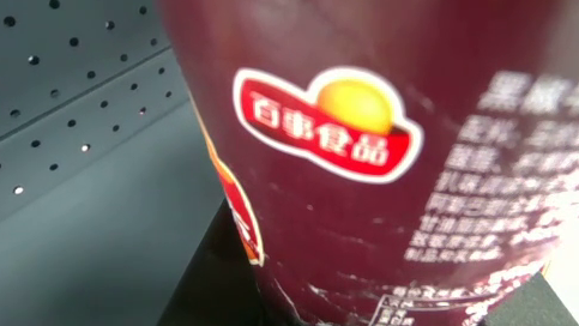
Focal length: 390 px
Input: Estimate the camera's range to pixel <139, 82>. Tell me briefly.
Output: 28.2 cm, roughly.
Input: Depth reading at pixel <140, 139>? Answer in a sentence.
Output: It's about 30.3 cm away.
Input: Let me know the depth of pixel <89, 115>. Answer in a sentence.
Output: I'd say 26.4 cm.
Input: Depth comparison between pixel <114, 5> and pixel <255, 213>: which is farther? Tell me briefly.
Output: Probably pixel <114, 5>.
Input: What distance separates pixel <148, 134> from the camera? Answer in a sentence.
Output: Pixel <148, 134> sits about 30.7 cm away.
